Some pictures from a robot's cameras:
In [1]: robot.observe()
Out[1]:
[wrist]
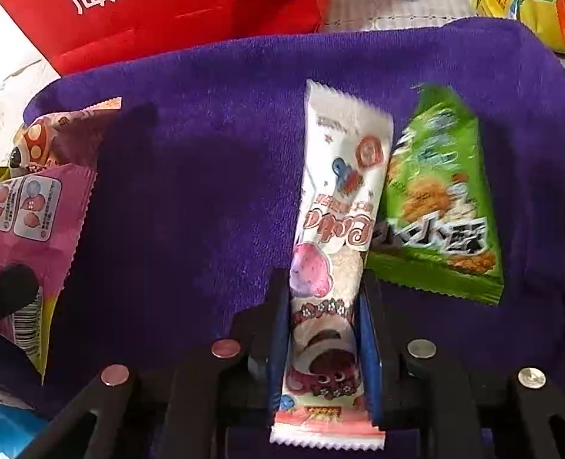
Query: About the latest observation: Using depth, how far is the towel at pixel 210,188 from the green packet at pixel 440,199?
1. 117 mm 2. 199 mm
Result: 1. 117 mm
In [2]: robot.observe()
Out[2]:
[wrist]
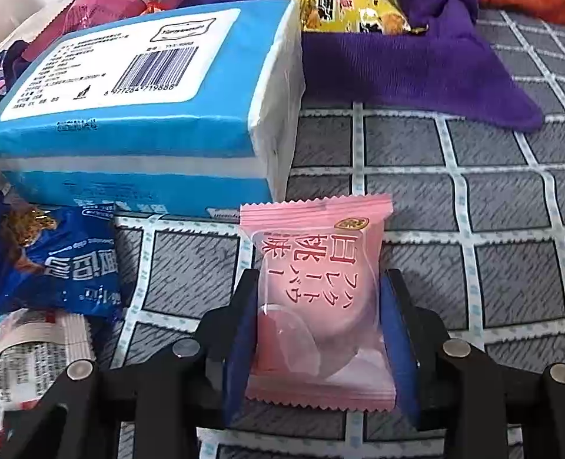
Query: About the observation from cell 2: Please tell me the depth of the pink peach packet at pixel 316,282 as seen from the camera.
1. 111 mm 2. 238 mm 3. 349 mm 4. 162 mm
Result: 1. 111 mm
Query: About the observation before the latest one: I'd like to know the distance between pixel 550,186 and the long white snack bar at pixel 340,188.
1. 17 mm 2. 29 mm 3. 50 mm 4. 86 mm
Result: 4. 86 mm
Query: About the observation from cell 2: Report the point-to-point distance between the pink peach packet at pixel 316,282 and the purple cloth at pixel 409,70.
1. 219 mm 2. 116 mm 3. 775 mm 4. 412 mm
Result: 2. 116 mm
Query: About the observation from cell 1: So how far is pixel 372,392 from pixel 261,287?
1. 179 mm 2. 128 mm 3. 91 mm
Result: 3. 91 mm
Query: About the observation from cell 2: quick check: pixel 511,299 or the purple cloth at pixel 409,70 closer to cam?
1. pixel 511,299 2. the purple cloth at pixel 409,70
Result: 1. pixel 511,299
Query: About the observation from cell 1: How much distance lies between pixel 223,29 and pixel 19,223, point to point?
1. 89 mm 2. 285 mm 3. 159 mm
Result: 3. 159 mm
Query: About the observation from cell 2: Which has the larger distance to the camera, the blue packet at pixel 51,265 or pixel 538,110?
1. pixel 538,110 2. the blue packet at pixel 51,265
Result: 1. pixel 538,110
